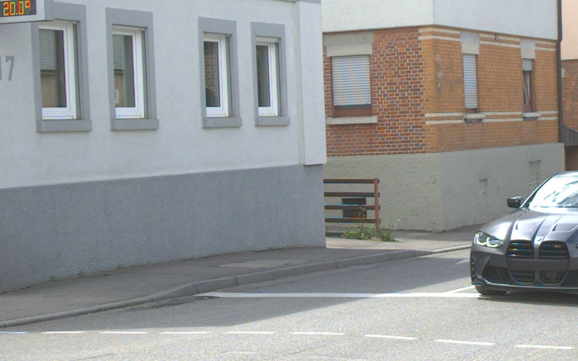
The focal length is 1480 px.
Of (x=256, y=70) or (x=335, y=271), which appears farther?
(x=256, y=70)

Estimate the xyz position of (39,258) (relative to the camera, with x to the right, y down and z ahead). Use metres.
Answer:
(-3.12, 0.97, 18.57)

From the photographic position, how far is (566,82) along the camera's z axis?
3816 cm

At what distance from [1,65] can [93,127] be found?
185 cm

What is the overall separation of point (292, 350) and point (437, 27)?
19.6 metres

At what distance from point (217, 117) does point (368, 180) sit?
31.9 feet

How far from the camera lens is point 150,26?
2094cm

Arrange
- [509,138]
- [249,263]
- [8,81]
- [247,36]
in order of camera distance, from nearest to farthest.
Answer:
[8,81], [249,263], [247,36], [509,138]

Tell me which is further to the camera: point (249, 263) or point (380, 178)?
point (380, 178)

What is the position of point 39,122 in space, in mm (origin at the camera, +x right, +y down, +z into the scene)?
(-3129, -727, 18709)

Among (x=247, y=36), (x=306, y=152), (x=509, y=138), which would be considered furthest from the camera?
(x=509, y=138)

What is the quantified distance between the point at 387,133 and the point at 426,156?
3.41ft

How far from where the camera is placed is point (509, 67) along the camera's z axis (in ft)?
112

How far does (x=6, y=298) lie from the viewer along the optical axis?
17.9m

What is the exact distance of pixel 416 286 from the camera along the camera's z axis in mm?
18629

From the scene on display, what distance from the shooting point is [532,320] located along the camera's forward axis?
14.3 metres

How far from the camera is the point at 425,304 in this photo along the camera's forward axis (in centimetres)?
1616

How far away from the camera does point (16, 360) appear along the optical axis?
39.5 feet

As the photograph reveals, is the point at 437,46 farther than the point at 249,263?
Yes

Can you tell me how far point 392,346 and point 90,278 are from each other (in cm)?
809

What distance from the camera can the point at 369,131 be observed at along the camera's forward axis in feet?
104

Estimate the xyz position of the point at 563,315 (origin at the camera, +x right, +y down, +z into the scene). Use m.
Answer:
(2.73, 1.34, 14.66)

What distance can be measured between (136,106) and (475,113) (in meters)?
12.6
